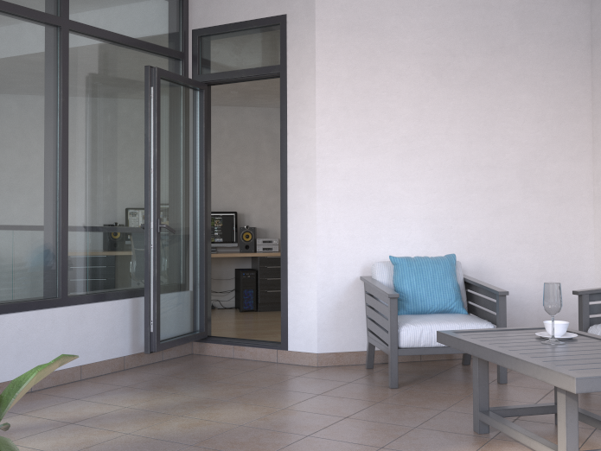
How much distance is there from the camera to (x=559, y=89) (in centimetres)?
601

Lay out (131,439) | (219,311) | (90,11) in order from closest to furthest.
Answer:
1. (131,439)
2. (90,11)
3. (219,311)

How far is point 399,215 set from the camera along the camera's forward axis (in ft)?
18.7

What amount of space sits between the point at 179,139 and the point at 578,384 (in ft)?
12.3

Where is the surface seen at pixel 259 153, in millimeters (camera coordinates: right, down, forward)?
(-549, -979, 10369)

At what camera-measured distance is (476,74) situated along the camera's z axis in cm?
584

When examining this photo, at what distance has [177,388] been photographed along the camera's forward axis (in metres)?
4.91

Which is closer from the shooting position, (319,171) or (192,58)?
(319,171)

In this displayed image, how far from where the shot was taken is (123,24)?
5.58 meters

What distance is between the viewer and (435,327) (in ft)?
16.0

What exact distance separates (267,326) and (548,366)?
223 inches

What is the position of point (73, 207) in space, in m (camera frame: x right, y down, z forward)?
(-1.52, -0.12, 5.20)

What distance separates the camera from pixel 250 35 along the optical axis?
5.88 meters

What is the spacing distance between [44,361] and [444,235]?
9.66ft

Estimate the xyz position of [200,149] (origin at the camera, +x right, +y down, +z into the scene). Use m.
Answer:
(-0.79, -0.60, 6.04)

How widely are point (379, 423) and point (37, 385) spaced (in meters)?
2.23

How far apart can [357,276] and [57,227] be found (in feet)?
6.95

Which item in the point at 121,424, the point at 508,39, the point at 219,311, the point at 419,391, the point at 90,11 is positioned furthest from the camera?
the point at 219,311

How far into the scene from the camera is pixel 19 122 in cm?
483

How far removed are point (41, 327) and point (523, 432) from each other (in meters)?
3.03

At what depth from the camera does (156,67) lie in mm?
5389

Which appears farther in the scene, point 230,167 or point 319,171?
point 230,167
